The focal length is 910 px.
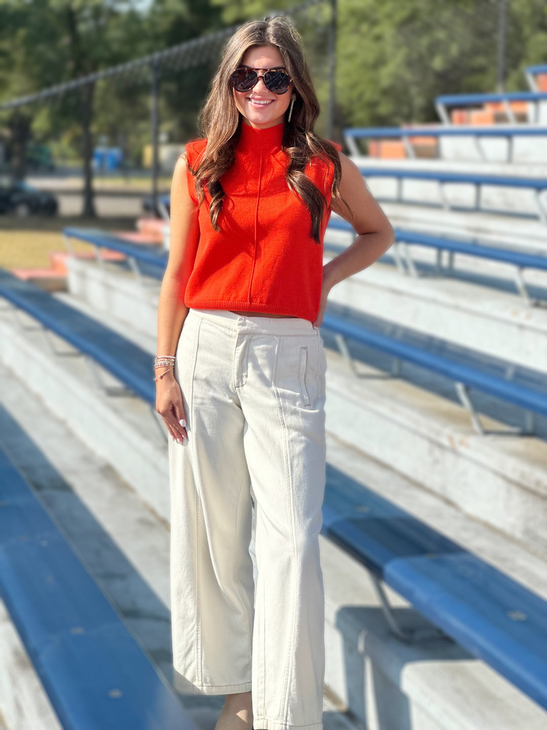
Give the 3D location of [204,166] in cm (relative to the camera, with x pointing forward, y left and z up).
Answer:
(176, 13, 38)

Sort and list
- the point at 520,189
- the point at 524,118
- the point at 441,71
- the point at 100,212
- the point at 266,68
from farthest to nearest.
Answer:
the point at 100,212 → the point at 441,71 → the point at 524,118 → the point at 520,189 → the point at 266,68

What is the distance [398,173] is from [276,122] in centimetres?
466

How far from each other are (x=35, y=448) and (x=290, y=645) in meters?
3.40

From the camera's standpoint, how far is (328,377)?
159 inches

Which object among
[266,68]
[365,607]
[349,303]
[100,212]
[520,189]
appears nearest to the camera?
[266,68]

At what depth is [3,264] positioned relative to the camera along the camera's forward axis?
12.3m

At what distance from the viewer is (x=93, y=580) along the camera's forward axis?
115 inches

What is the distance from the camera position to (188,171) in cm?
181

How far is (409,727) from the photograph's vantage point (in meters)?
2.26

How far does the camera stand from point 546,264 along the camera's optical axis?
373 centimetres

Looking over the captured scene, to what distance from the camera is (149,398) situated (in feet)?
12.4

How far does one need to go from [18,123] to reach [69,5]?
11.6 ft

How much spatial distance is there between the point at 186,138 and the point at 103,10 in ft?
17.0

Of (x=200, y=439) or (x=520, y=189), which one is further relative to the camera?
(x=520, y=189)

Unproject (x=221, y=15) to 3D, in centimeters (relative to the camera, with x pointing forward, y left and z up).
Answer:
(2470, 142, 947)

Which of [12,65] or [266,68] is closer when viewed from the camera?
[266,68]

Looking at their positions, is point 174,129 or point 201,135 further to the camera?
point 174,129

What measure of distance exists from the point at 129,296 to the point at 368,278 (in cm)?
198

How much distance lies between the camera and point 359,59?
18297mm

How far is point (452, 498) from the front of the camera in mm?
3293

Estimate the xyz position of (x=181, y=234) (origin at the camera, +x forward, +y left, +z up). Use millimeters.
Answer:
(1835, 187, 263)

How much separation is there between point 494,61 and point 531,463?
542 inches
